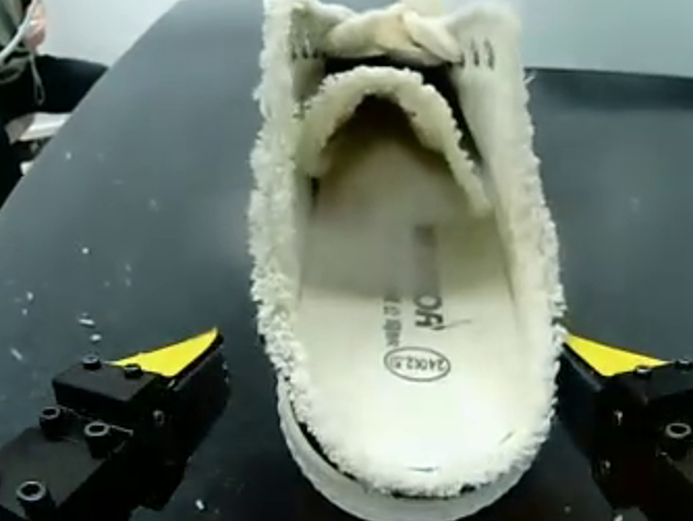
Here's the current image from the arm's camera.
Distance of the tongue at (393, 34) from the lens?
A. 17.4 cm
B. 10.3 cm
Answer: A
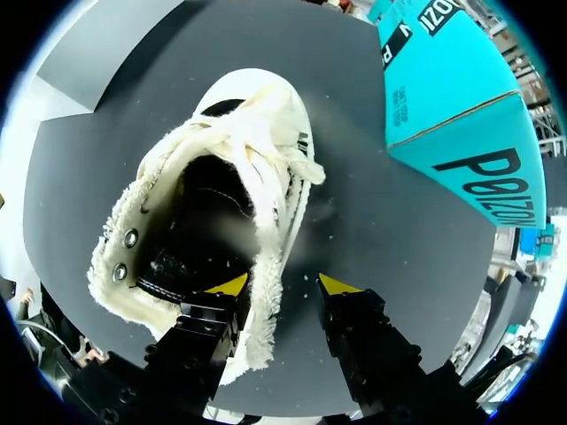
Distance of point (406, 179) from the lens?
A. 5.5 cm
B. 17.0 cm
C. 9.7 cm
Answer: B
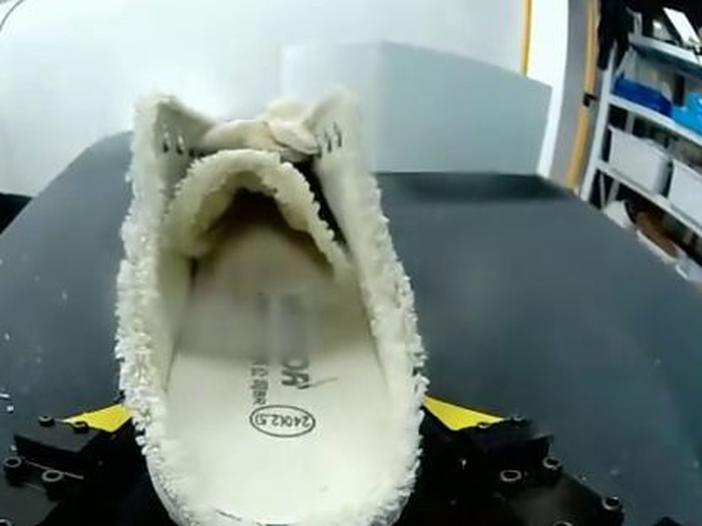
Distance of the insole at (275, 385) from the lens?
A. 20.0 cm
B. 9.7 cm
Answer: B
